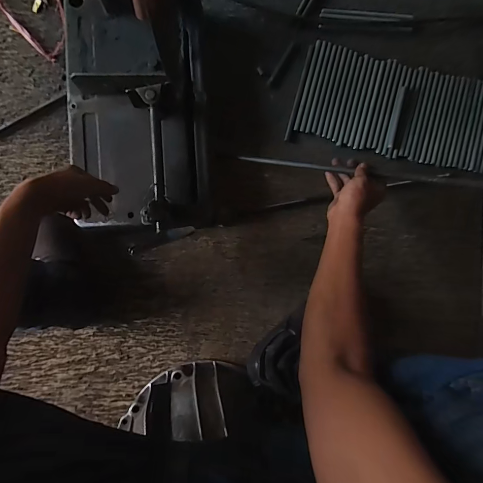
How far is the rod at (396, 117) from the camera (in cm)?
70.0
